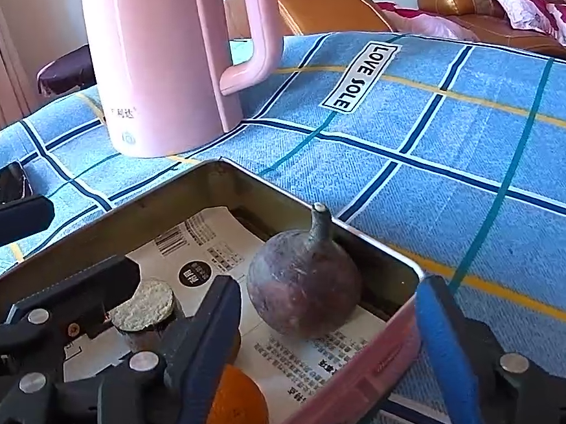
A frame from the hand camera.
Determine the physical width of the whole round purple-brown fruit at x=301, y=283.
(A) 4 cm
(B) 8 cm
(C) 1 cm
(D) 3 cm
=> (A) 4 cm
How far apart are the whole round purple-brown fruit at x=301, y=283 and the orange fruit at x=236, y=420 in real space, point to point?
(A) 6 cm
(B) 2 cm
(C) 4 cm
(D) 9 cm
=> (A) 6 cm
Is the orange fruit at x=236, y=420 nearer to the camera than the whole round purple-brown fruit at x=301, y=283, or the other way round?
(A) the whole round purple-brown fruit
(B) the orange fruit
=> (B) the orange fruit
